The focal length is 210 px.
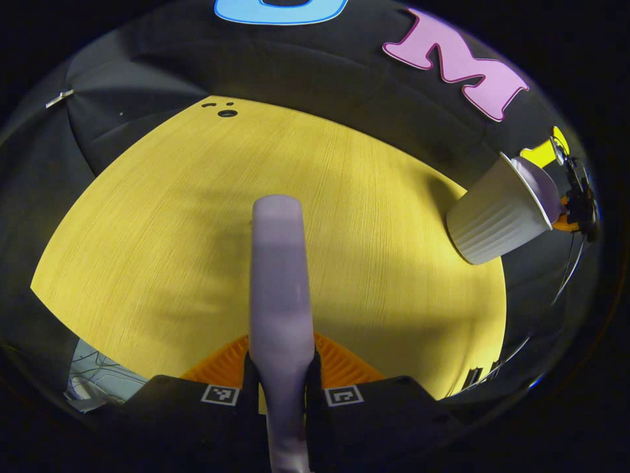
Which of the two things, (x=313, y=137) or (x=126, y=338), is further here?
(x=313, y=137)

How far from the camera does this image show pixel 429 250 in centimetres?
38.7

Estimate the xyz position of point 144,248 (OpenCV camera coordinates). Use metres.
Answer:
(-0.238, 0.019, 0.223)

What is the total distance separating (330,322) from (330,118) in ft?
1.89

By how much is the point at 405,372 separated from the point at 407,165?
0.56 metres

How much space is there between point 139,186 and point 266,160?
248mm

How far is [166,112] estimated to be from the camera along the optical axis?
460 mm

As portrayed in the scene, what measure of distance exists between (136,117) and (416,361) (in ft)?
3.40

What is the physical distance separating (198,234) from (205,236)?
1.1cm

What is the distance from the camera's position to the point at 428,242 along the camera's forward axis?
397 mm

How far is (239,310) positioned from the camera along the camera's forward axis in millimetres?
229

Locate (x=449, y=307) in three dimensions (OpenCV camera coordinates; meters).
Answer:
(0.276, 0.153, 0.335)

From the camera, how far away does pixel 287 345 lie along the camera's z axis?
9.3 centimetres

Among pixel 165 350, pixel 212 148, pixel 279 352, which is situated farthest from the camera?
pixel 212 148

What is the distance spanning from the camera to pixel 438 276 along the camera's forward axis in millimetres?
361

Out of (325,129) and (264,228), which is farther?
(325,129)

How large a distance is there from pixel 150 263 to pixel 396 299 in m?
0.37

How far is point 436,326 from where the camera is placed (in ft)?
1.00

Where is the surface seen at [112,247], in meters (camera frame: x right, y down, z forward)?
(-0.296, 0.018, 0.202)

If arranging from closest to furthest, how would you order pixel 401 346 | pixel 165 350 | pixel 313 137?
pixel 165 350, pixel 401 346, pixel 313 137

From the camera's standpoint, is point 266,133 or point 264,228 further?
point 266,133

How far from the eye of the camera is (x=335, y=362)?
93mm

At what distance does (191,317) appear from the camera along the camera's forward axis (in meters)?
0.20
